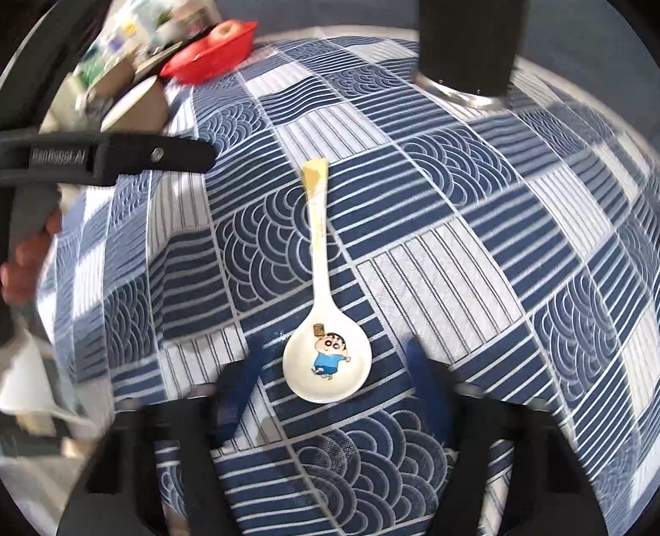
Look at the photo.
pixel (513, 179) depth estimate:
14.6cm
pixel (200, 291) depth:
15.2cm
3D dist pixel (441, 93) to pixel (286, 280):
22.3cm
pixel (522, 381) depth value:
10.0cm
d_depth(pixel (441, 93), pixel (481, 344)):
7.5cm
